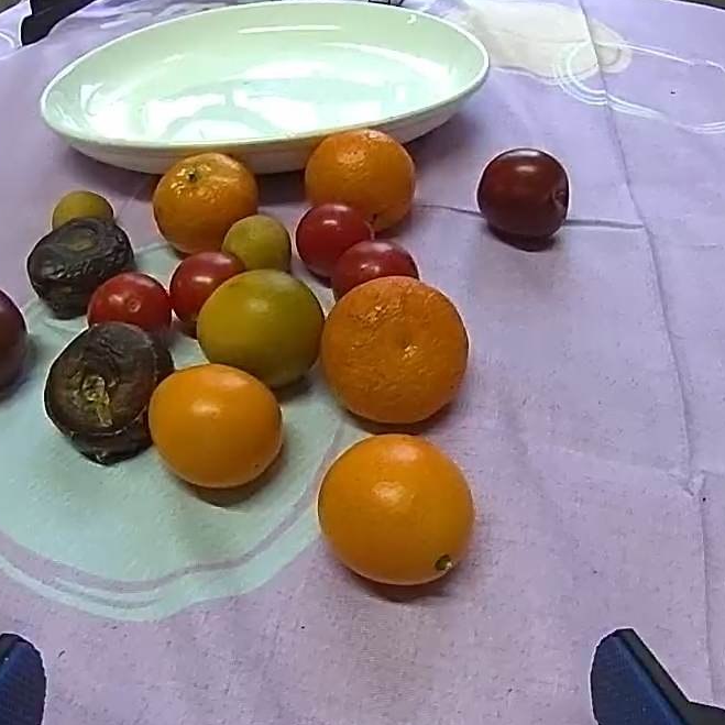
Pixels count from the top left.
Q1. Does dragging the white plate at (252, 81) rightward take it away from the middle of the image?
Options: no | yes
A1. no

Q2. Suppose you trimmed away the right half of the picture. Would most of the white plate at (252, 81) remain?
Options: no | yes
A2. yes

